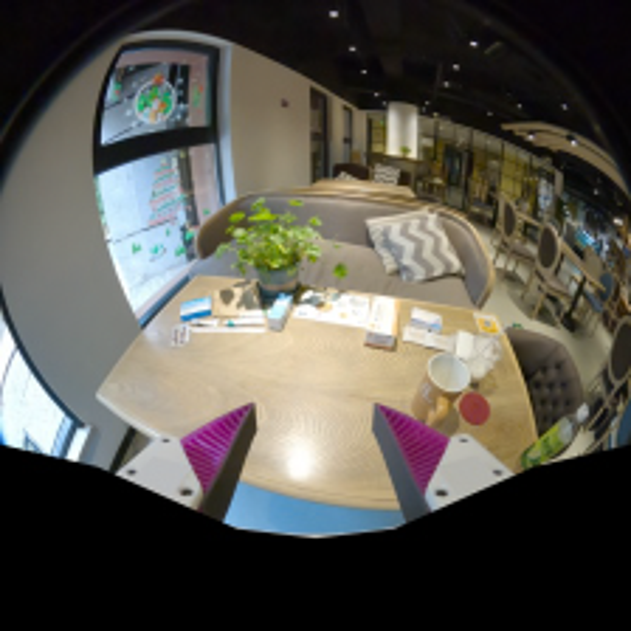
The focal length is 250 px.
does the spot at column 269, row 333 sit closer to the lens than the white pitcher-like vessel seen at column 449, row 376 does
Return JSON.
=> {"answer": false}
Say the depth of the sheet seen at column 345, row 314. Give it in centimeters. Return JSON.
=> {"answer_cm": 72}
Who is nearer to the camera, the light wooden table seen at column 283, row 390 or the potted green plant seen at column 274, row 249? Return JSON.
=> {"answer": "light wooden table"}
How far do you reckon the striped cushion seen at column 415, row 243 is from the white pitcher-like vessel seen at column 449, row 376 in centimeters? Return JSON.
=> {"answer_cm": 104}
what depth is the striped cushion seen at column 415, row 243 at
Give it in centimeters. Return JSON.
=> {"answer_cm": 127}
